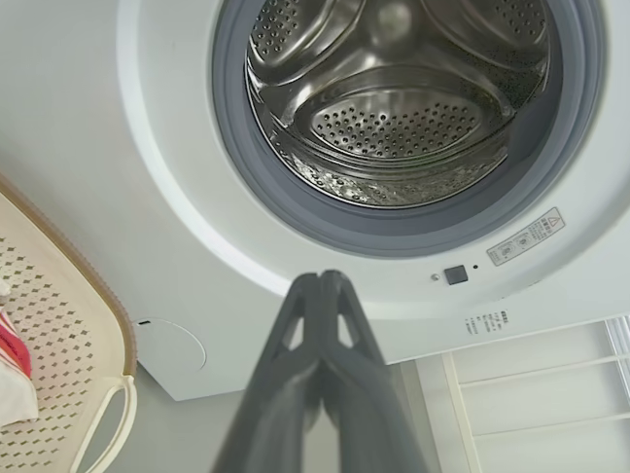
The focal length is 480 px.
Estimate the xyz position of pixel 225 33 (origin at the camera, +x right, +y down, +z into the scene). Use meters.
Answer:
(-0.080, -0.180, 0.433)

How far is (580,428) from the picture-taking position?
5.779ft

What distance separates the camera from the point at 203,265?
0.558 m

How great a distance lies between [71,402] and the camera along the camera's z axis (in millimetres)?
495

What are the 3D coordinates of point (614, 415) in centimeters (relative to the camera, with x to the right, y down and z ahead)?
(112.4, 67.0, 171.0)

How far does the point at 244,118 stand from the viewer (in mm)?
475

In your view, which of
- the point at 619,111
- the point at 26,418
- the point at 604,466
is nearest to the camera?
the point at 619,111

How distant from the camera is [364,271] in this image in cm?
55.4

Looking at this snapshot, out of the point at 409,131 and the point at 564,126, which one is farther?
the point at 409,131

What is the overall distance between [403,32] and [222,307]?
512mm

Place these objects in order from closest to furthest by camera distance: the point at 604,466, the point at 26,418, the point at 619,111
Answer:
the point at 619,111
the point at 26,418
the point at 604,466

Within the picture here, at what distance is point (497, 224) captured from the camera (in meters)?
0.499

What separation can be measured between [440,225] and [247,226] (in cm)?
21.4

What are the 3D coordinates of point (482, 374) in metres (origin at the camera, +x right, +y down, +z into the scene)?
(0.712, 0.588, 1.993)

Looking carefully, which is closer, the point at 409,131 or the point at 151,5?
the point at 151,5

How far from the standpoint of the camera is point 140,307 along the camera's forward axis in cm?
61.7

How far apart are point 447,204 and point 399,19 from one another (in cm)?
38.6

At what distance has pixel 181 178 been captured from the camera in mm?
516

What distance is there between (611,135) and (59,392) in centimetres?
60.6

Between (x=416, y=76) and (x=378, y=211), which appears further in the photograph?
(x=416, y=76)

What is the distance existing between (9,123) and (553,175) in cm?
54.4

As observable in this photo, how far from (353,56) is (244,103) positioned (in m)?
0.384

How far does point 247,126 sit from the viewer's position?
0.479 m
